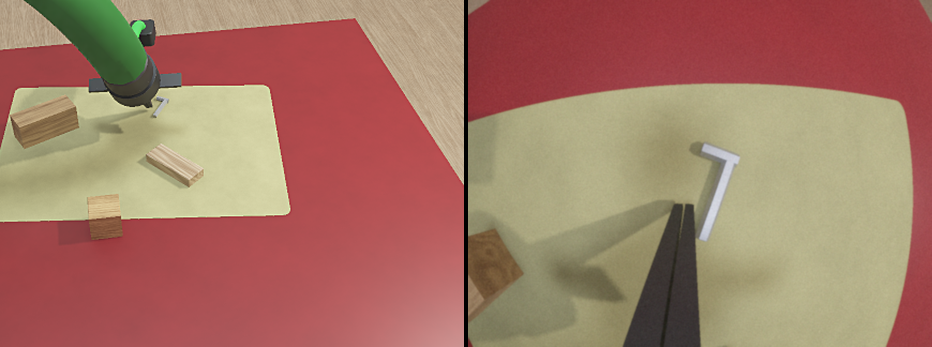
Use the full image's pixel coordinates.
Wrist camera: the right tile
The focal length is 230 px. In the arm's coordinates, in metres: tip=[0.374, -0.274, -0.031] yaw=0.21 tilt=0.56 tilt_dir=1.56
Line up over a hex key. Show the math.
Hex key: at (717, 188)
Going straight down, the gripper lands at: (683, 204)
Offset right in the picture ≈ 0.016 m
Offset up in the picture ≈ 0.009 m
Picture right, in the arm's axes = (cos(yaw), sin(yaw)) = (cos(0.21), sin(0.21)) = (0.978, 0.208)
Picture up, in the arm's axes = (-sin(yaw), cos(yaw)) = (-0.208, 0.978)
Move = offset right × picture right + offset up × picture up = 0.016 × (0.978, 0.208) + 0.009 × (-0.208, 0.978) = (0.014, 0.012) m
Target = tip + move = (0.374, -0.274) + (0.014, 0.012) = (0.388, -0.262) m
Distance to move = √(0.014² + 0.012²) = 0.018 m
Lined up before the move (within 0.02 m)? 0.018 < 0.02, so yes
